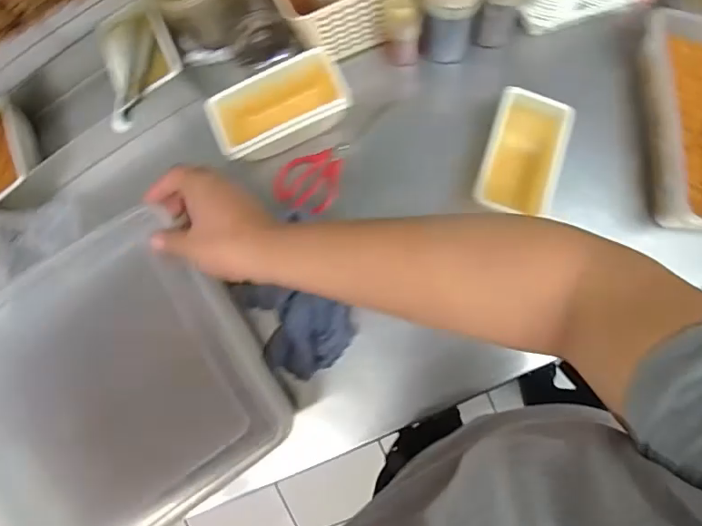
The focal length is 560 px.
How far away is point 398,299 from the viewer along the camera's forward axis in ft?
1.133

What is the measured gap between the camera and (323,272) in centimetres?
36.6

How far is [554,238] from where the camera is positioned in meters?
0.314

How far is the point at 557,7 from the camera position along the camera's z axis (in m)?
0.589

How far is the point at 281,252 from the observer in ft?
1.238

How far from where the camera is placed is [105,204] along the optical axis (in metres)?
0.742

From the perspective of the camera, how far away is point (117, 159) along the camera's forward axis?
0.728 metres

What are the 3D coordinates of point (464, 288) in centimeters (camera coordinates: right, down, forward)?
(6.7, 1.4, 32.8)

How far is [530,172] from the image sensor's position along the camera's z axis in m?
0.621

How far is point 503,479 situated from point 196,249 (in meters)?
0.277

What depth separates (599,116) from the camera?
0.662m

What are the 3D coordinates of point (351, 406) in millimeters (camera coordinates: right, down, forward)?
(-1, 166, 634)

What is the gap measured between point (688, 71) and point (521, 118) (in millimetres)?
237

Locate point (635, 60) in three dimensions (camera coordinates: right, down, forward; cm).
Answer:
(34.8, -26.9, 60.8)
